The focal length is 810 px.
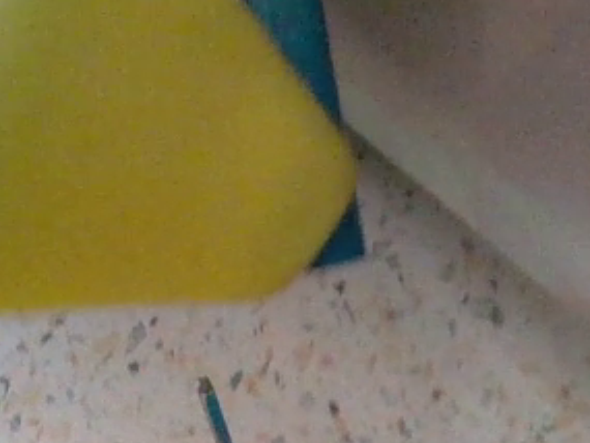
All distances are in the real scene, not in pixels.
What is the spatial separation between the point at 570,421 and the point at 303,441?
0.133 feet

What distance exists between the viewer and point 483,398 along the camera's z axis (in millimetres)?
122

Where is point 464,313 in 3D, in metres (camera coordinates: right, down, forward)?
(0.027, 0.015, 0.128)

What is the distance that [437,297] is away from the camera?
0.428 ft

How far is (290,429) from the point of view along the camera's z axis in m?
0.127

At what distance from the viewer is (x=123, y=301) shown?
6.0 centimetres

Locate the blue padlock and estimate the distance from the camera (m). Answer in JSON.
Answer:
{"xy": [311, 52], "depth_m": 0.072}

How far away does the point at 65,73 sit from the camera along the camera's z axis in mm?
48

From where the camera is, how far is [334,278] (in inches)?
5.38

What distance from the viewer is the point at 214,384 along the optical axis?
0.134 meters

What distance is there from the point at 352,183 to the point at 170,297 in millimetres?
19

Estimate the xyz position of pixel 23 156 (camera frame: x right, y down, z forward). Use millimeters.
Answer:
(-16, -4, 49)

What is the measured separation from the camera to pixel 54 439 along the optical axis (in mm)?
137

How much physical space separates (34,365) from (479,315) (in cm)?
7.9

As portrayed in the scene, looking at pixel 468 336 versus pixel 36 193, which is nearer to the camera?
pixel 36 193

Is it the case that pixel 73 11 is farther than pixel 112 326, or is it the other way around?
pixel 112 326
